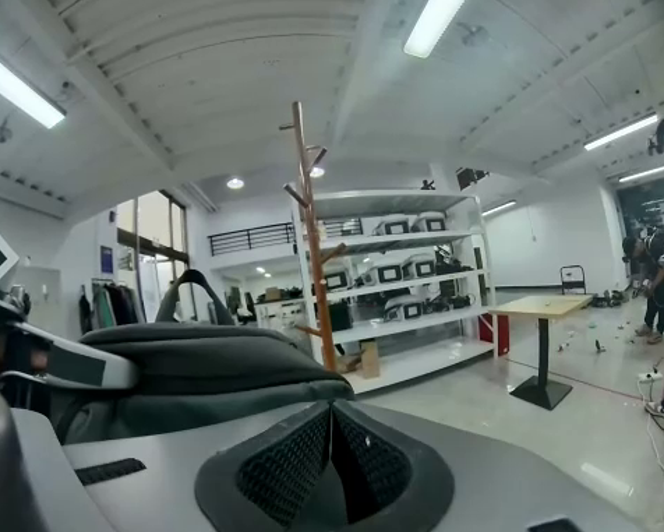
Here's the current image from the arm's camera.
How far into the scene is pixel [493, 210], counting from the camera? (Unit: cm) approximately 484.2 cm
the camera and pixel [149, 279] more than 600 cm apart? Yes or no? no
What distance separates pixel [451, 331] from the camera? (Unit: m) approximately 2.531 m
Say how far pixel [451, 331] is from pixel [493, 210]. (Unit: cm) approximately 427.6 cm
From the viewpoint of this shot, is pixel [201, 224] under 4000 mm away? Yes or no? no
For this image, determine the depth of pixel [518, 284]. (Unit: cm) approximately 434.5 cm
